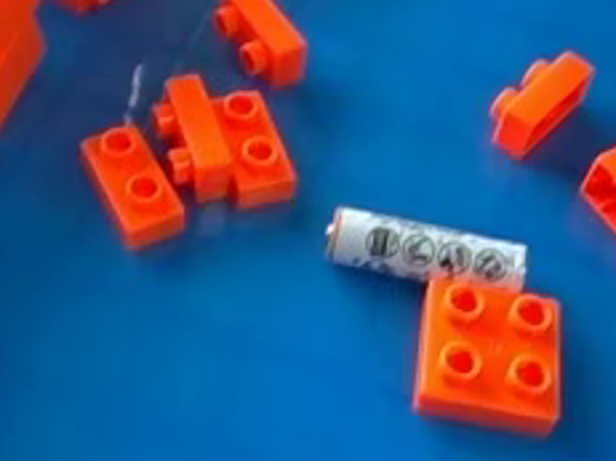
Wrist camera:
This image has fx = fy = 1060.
Suppose the image is cut in two down the middle and only the left piece is saved. Is the orange brick seen at <489, 371> in the saved piece?
Answer: no
Sweeping across the picture rightward, which of the orange brick seen at <489, 371> or the battery seen at <364, 238> gets touched first?
Answer: the battery
Suppose a haze effect is added that grows stronger toward the bottom of the picture; which of the orange brick seen at <489, 371> or the battery seen at <364, 238> looks hazier?
Answer: the orange brick
